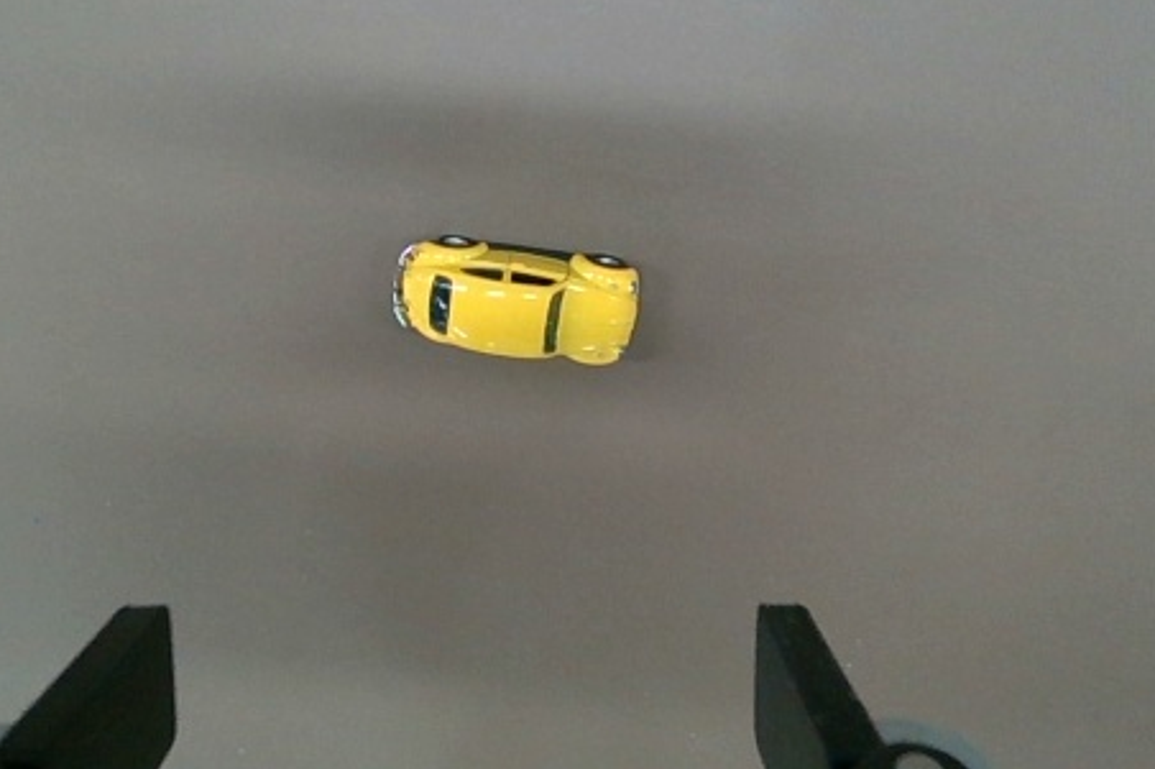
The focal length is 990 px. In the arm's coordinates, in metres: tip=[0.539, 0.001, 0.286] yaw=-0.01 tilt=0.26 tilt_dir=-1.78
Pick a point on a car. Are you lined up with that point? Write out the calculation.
Car: at (514, 297)
Spot straight below the gripper: (538, 171)
Gap right in the picture ~ -0.010 m
Gap up in the picture ~ -0.045 m
Picture right, in the arm's axes = (cos(yaw), sin(yaw)) = (cos(-0.01), sin(-0.01)) = (1.000, -0.010)
Picture up, in the arm's axes = (-sin(yaw), cos(yaw)) = (0.010, 1.000)
Move = gap right * picture right + gap up * picture up = -0.010 * (1.000, -0.010) + (-0.045) * (0.010, 1.000) = (-0.010, -0.045) m
New position = tip + move = (0.539, 0.001) + (-0.010, -0.045) = (0.529, -0.044) m
Length of the move = sqrt((-0.010)**2 + (-0.045)**2) = 0.046 m
Lined up (within 0.02 m)? 0.046 >= 0.02, so no
